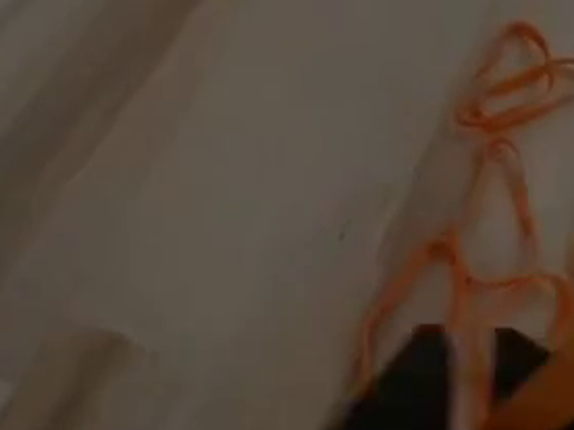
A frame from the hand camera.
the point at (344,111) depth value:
0.28 meters
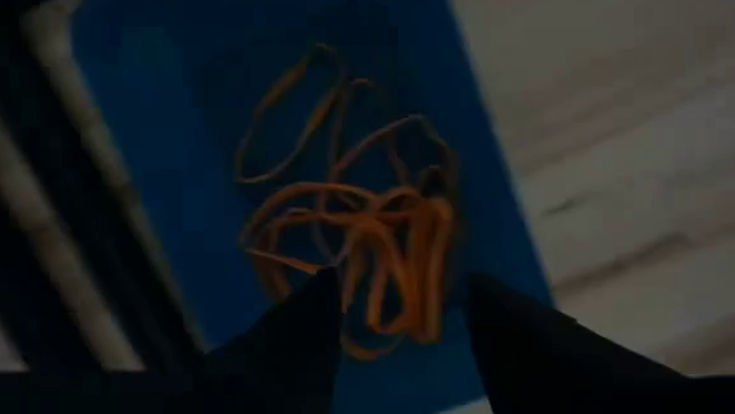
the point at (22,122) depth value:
0.19 meters
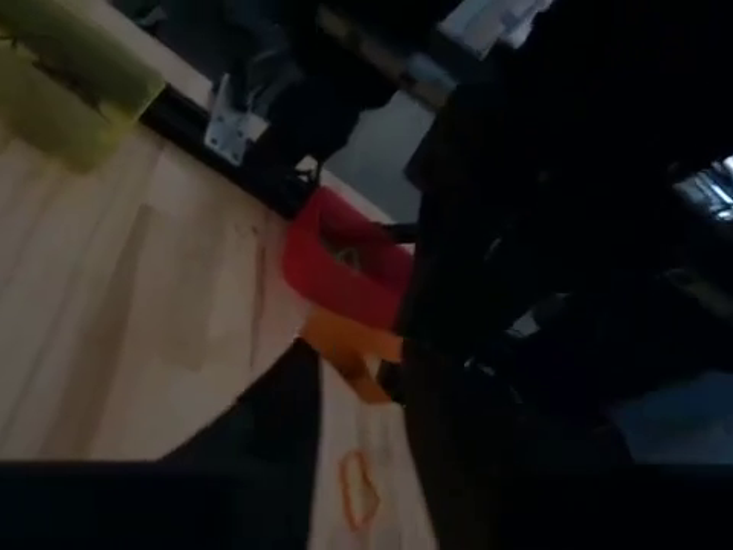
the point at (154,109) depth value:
0.52 meters
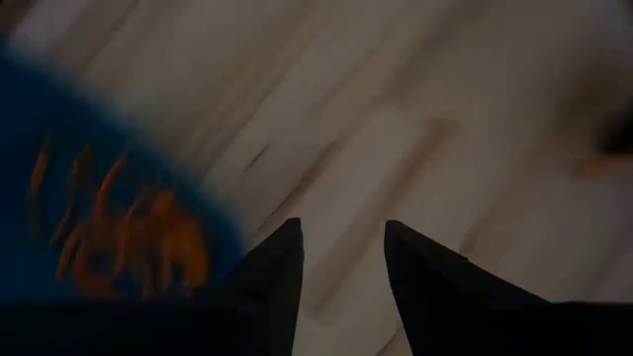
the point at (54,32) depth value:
0.22 meters
